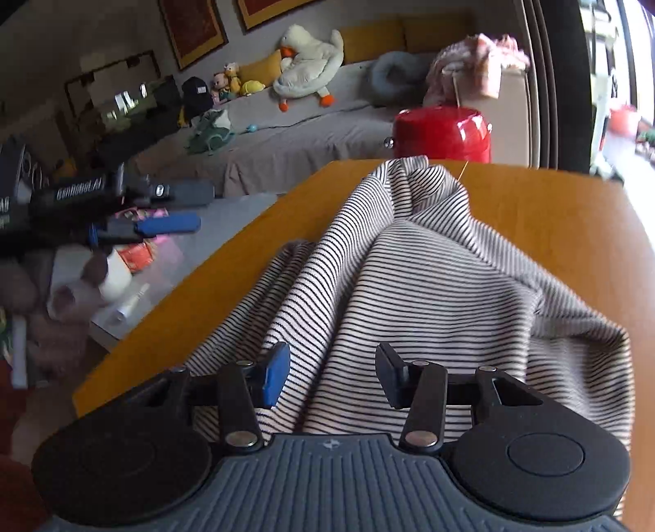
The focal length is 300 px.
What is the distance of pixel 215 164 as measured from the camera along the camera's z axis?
58.22 inches

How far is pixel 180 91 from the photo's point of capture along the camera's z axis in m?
2.216

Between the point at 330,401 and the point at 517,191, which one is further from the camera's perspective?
the point at 517,191

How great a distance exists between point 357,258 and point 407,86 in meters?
1.396

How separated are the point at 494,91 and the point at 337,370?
895 mm

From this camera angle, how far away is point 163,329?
11.75 inches

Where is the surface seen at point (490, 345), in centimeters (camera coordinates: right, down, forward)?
(9.2, 3.9, 15.7)

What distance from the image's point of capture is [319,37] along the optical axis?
4.828 feet

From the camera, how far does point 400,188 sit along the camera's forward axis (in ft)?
0.959

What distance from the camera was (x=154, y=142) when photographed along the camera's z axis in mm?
2150

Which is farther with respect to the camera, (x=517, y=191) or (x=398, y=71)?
(x=398, y=71)

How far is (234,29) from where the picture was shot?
64.57 inches

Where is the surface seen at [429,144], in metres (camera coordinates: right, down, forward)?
(0.222, -0.302, 0.620)

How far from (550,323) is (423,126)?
1.911 feet

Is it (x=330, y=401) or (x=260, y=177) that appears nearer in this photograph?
(x=330, y=401)

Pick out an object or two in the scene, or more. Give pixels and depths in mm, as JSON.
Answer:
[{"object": "black-and-white striped garment", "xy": [409, 278], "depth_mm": 207}, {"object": "low side table", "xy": [135, 287], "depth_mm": 655}, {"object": "wooden table", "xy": [545, 213], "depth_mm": 281}]

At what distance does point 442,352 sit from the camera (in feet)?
0.548

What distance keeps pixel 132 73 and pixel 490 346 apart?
132.78 inches
